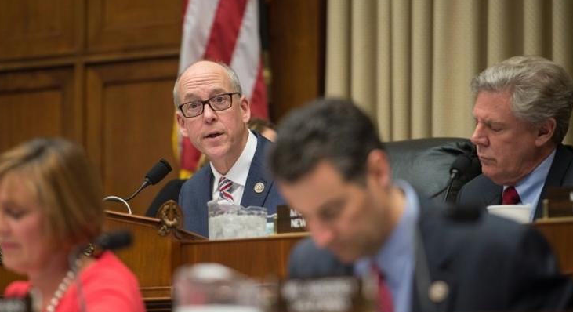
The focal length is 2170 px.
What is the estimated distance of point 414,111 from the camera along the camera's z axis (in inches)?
443

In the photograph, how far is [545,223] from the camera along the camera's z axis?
6742 mm

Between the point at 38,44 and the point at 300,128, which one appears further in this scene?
the point at 38,44

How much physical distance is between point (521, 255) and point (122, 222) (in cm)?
328

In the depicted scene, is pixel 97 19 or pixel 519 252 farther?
pixel 97 19

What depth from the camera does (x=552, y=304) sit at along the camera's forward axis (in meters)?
4.78

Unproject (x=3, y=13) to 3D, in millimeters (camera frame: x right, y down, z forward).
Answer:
(-1770, -890, 13548)

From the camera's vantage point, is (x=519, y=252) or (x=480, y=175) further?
(x=480, y=175)

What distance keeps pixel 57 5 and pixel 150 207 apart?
267 cm

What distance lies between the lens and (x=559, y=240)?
22.0 ft

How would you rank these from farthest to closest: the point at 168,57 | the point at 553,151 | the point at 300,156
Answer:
the point at 168,57
the point at 553,151
the point at 300,156

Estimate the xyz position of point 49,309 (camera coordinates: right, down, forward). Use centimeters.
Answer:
(-60, 39, 548)

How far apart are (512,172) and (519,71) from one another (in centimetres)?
39

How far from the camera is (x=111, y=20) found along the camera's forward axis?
512 inches

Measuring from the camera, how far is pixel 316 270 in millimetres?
5226

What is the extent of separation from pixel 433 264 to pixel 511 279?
197 mm

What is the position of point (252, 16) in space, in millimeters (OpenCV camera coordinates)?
(-191, -769, 11970)

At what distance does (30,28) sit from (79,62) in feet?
1.64

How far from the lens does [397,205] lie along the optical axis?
4941 millimetres

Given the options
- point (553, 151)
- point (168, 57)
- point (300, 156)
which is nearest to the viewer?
point (300, 156)

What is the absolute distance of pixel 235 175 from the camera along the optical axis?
9445mm

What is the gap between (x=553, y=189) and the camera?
698cm

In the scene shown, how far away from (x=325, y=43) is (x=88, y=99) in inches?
70.4
